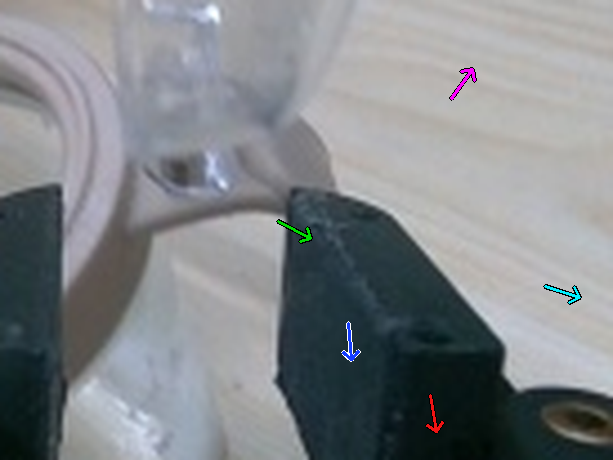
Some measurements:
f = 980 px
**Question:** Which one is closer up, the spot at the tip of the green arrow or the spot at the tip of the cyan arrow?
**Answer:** The spot at the tip of the green arrow

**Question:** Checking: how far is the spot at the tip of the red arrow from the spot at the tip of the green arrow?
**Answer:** 2.4cm

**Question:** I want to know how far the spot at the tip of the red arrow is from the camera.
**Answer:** 7.8cm

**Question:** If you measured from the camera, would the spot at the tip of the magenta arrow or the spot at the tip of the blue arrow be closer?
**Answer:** The spot at the tip of the blue arrow

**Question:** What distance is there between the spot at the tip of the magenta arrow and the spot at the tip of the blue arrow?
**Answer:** 19.3cm

